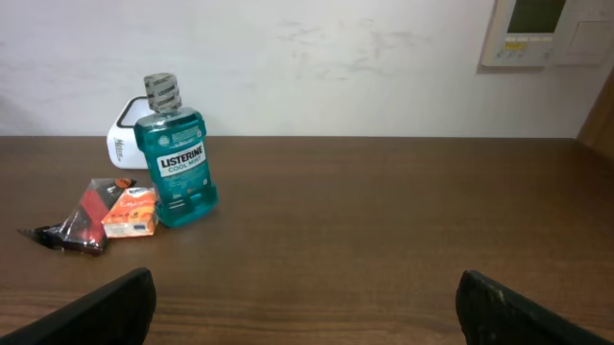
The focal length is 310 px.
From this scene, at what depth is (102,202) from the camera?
378mm

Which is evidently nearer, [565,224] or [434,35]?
[565,224]

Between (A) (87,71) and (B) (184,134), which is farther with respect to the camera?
(A) (87,71)

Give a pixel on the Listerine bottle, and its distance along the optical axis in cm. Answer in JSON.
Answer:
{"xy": [178, 171], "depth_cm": 35.3}

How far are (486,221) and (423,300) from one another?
0.175 m

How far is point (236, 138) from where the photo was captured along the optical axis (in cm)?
63.5

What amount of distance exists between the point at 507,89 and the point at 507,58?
0.204ft

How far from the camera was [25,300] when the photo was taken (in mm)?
289

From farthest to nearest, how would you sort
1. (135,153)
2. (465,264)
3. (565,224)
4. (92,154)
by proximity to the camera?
1. (92,154)
2. (135,153)
3. (565,224)
4. (465,264)

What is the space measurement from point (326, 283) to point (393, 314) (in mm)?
69

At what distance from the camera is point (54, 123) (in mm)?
633

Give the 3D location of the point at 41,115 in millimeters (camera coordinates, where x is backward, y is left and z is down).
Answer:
(-626, 533, -114)

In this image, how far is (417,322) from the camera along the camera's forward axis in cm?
27.5

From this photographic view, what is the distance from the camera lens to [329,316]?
0.914ft

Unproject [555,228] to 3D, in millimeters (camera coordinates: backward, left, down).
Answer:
(-393, -321, 73)

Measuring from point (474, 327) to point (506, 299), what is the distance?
1.8 cm

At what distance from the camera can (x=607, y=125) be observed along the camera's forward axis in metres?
0.611

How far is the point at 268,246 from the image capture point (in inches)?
14.09
